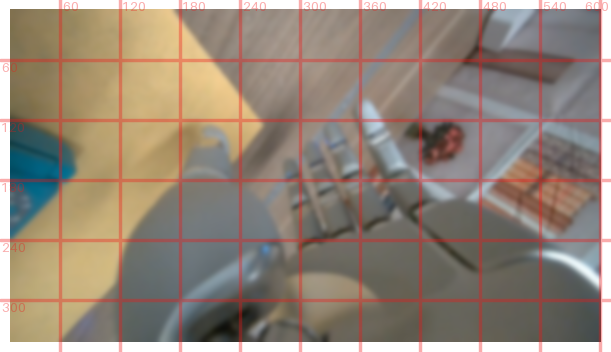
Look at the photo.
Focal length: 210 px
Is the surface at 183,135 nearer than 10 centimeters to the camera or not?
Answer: No
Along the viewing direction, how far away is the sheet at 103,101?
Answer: 11.7 centimeters
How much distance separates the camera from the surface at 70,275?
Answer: 16.3 centimeters
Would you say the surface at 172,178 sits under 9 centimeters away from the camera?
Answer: No
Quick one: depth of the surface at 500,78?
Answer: 41.2 centimeters
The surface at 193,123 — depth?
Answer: 15.6 centimeters
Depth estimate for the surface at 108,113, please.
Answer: 12.1 centimeters
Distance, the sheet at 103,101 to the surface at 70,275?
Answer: 13.9 centimeters
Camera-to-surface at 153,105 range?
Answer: 13.4 centimeters
